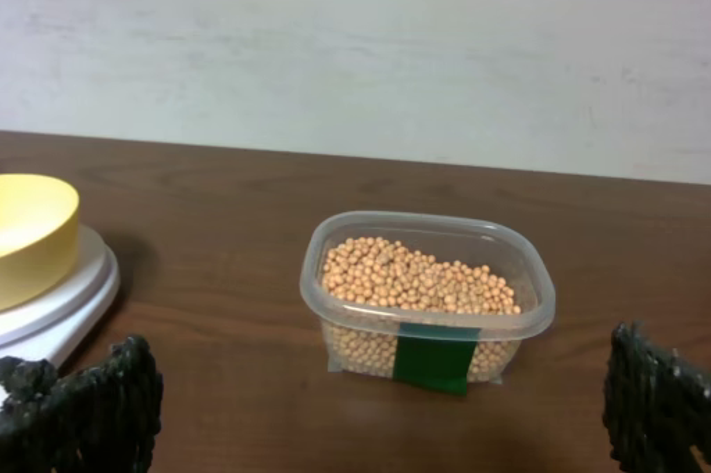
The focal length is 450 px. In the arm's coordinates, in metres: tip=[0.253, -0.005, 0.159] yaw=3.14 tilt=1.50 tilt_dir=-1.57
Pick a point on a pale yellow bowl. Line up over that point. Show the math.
Pale yellow bowl: pixel (6, 215)
Going straight down, the gripper lands: below the image
Offset right in the image ≈ -0.268 m
Offset up in the image ≈ 0.222 m
Image right, in the arm's axes = (cos(yaw), sin(yaw)) = (cos(3.14), sin(3.14)) = (-1.000, 0.002)
Image up, in the arm's axes = (-sin(yaw), cos(yaw)) = (-0.002, -1.000)
Move = offset right × image right + offset up × image up = -0.268 × (-1.000, 0.002) + 0.222 × (-0.002, -1.000) = (0.268, -0.223) m
Target = tip + move = (0.253, -0.005) + (0.268, -0.223) = (0.521, -0.228) m
Length of the move = √(0.268² + (-0.223)²) = 0.349 m
Lined up to begin with (within 0.02 m)? 0.349 ≥ 0.02, so no
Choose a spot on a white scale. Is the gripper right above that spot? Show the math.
White scale: pixel (34, 332)
Going straight down, the gripper lands: below the image
Offset right in the image ≈ -0.204 m
Offset up in the image ≈ 0.141 m
Image right, in the arm's axes = (cos(yaw), sin(yaw)) = (cos(3.14), sin(3.14)) = (-1.000, 0.002)
Image up, in the arm's axes = (-sin(yaw), cos(yaw)) = (-0.002, -1.000)
Move = offset right × image right + offset up × image up = -0.204 × (-1.000, 0.002) + 0.141 × (-0.002, -1.000) = (0.204, -0.141) m
Target = tip + move = (0.253, -0.005) + (0.204, -0.141) = (0.457, -0.146) m
Length of the move = √(0.204² + (-0.141)²) = 0.248 m
Lined up (within 0.02 m)? 0.248 ≥ 0.02, so no
